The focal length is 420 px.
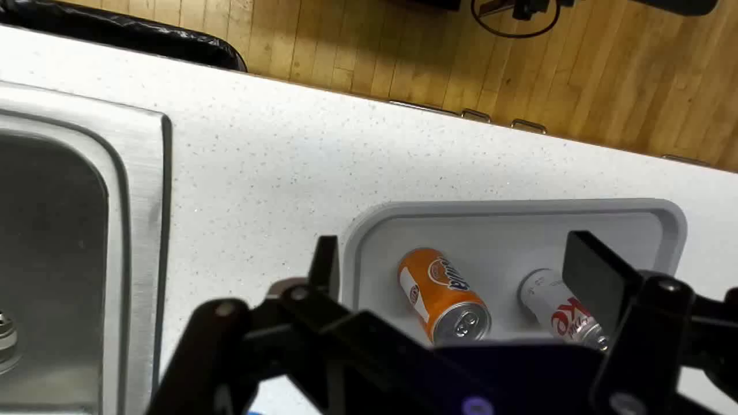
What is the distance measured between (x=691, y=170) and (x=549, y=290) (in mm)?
232

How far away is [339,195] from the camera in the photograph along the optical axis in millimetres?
404

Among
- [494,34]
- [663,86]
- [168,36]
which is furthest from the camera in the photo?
[663,86]

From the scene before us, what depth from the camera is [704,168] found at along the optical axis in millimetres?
499

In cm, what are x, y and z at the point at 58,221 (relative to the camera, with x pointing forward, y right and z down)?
(46.8, -34.9, 2.0)

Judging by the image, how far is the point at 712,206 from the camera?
51.9 centimetres

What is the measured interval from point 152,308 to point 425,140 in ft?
0.99

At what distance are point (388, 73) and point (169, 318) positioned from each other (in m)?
0.99

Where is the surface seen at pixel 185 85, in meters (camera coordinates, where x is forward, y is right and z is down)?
(0.343, -0.152, -0.096)

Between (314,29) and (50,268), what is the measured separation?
34.67 inches

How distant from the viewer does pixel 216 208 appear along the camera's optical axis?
1.252 feet

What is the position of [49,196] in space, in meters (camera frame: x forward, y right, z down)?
(0.456, -0.351, -0.006)

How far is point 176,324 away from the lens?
16.10 inches

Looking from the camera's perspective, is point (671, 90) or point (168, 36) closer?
point (168, 36)

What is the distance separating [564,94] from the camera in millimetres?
1375

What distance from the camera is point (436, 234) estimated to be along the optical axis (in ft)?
1.45

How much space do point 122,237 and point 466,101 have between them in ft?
3.69

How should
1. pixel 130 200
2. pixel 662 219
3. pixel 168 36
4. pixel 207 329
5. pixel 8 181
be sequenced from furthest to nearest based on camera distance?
pixel 168 36 > pixel 662 219 > pixel 8 181 > pixel 130 200 > pixel 207 329

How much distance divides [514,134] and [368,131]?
151 millimetres

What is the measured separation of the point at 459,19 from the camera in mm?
1224

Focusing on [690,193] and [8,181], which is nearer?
[8,181]

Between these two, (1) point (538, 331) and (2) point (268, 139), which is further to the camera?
(1) point (538, 331)

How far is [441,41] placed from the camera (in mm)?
1233
